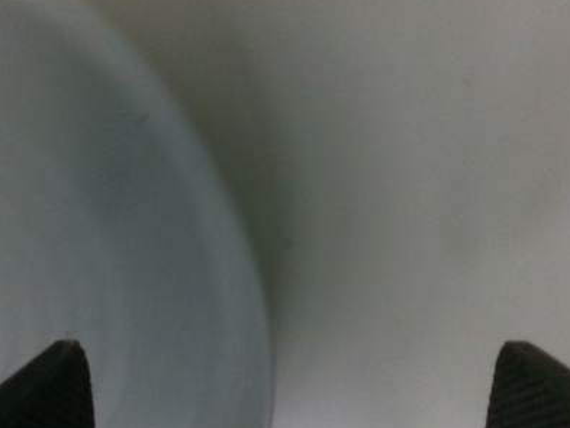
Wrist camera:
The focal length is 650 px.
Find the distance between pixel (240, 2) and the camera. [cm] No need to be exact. 12 cm.
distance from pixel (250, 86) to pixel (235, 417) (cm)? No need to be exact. 7 cm.
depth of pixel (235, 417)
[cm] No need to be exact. 15 cm.
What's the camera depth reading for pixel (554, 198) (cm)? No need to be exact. 13 cm.
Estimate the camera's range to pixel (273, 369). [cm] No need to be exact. 14 cm.
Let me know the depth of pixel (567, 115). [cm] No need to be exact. 12 cm.
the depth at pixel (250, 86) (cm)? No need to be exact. 13 cm.
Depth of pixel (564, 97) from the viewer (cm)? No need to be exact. 12 cm.
